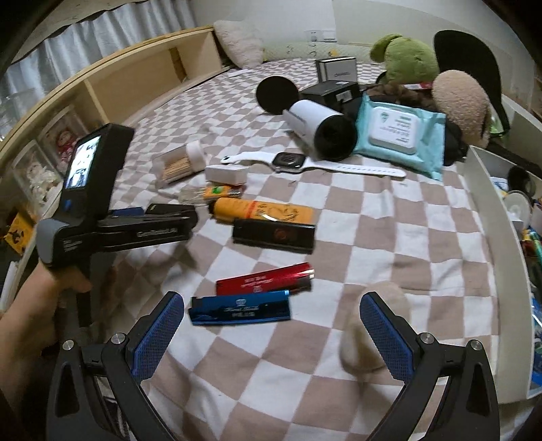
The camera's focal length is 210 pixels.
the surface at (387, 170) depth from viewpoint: 0.227 m
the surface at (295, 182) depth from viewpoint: 0.247 m
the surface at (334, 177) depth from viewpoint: 0.239 m
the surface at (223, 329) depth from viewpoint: 0.148 m
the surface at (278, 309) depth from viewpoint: 0.147 m
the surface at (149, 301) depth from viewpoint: 0.166 m
